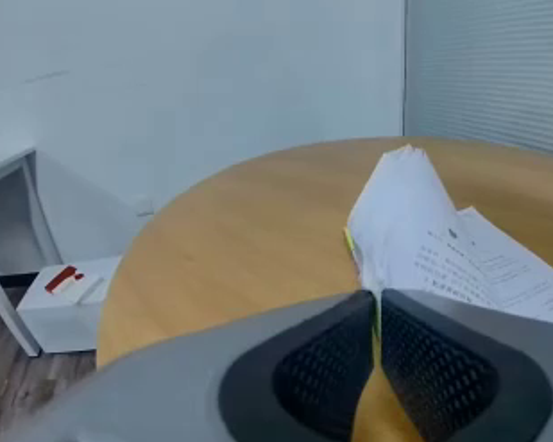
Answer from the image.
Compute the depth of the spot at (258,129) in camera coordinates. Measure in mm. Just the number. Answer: 1436
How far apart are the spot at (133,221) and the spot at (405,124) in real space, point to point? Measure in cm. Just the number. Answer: 156
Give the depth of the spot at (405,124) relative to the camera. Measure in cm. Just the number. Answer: 122
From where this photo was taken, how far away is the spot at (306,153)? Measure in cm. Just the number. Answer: 73
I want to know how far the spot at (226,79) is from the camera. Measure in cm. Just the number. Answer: 129
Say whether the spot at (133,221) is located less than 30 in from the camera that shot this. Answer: no
